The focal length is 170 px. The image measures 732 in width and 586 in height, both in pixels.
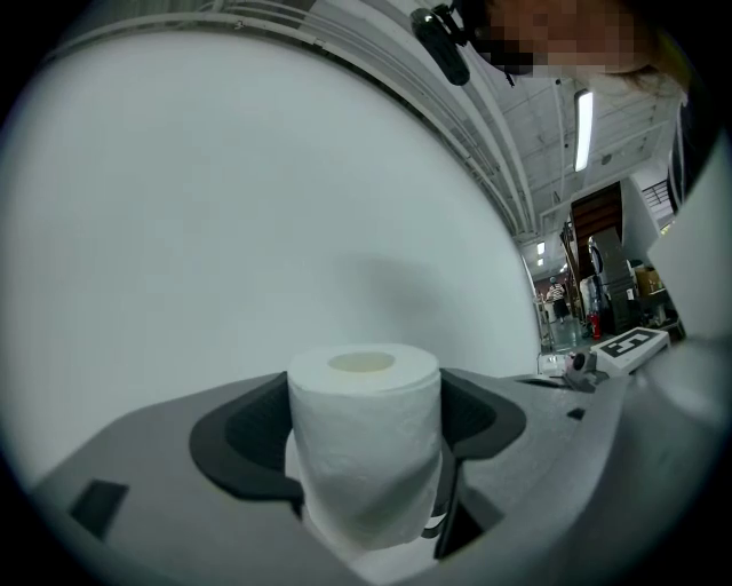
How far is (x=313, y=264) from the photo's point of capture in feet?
0.59

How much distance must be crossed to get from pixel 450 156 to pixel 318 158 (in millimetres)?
1356

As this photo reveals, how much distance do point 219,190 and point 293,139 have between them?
16.1cm

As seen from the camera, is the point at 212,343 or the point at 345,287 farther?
the point at 345,287

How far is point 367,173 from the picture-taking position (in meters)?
0.29

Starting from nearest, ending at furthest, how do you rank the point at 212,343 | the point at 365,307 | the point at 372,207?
the point at 212,343 → the point at 365,307 → the point at 372,207

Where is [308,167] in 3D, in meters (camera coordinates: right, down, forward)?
(-0.085, -0.180, 0.211)

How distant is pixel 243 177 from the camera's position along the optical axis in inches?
5.99

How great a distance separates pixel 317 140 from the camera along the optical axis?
0.24 metres

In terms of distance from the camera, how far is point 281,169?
0.18 meters

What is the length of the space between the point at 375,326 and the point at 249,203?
20.1cm

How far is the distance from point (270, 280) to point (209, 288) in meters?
0.05

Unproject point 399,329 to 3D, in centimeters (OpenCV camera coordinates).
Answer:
(4.5, 5.0, 22.9)

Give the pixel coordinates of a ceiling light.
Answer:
(583, 128)

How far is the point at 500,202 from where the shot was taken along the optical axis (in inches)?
71.93

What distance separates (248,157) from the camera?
16.0 centimetres

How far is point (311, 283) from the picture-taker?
174 mm

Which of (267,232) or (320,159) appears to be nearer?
(267,232)
